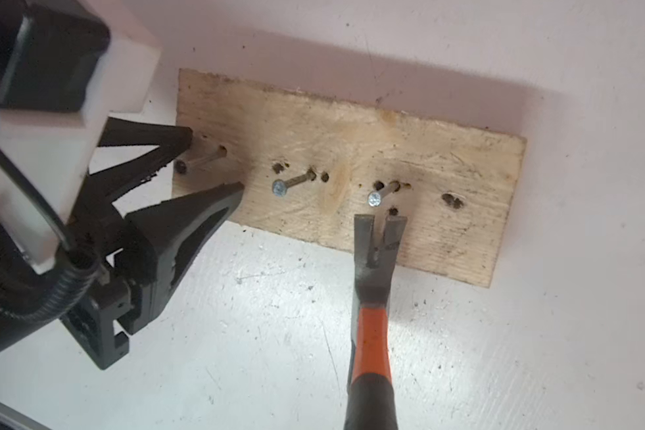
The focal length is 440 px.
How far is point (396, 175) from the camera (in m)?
0.245
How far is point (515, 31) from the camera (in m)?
0.253
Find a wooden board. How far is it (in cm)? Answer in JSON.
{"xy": [363, 144], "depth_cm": 24.5}
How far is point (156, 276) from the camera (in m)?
0.200
